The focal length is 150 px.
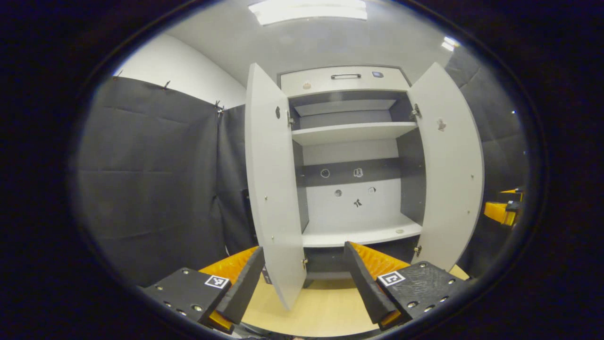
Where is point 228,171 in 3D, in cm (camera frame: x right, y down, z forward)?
(-57.5, 0.3, 109.3)

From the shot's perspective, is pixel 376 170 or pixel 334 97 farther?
pixel 376 170

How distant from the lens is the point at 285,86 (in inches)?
21.58

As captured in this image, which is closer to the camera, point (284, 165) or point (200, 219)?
point (284, 165)

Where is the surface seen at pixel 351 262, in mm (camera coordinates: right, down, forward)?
(47, 96, 110)

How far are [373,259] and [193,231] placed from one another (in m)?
1.083

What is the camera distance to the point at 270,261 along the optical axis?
0.286 m

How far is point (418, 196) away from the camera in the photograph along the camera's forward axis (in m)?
0.499

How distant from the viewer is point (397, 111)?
579 millimetres

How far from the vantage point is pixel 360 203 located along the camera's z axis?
73.8 cm

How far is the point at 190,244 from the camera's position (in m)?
0.683

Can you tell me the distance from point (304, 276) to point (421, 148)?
0.784 m

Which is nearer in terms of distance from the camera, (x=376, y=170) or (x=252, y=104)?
(x=252, y=104)

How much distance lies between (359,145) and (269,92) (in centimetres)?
53.6

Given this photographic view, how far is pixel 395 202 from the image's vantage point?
70.2cm

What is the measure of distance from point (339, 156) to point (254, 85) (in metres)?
0.571

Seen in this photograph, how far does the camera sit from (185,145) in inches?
32.95
